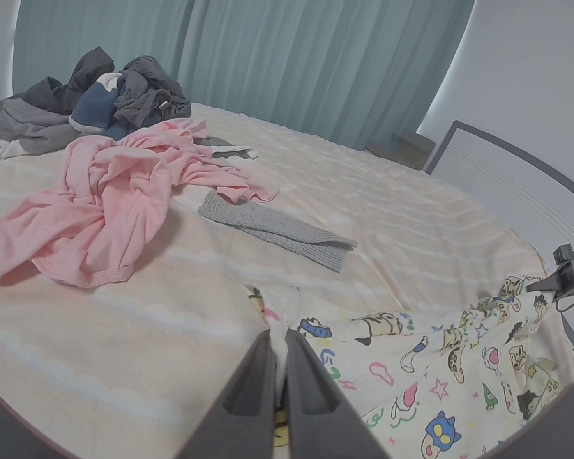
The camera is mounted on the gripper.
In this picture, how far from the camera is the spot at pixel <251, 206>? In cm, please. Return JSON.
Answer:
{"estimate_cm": 32.5}
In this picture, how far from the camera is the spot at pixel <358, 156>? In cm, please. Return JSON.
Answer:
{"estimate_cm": 99.9}
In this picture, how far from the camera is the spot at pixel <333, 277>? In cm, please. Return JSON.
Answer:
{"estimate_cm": 27.4}
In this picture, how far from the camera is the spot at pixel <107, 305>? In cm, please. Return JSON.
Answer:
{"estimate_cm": 14.6}
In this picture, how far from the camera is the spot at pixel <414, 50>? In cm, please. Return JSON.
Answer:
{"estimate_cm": 104.7}
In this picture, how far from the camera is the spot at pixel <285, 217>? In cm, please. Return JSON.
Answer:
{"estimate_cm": 33.1}
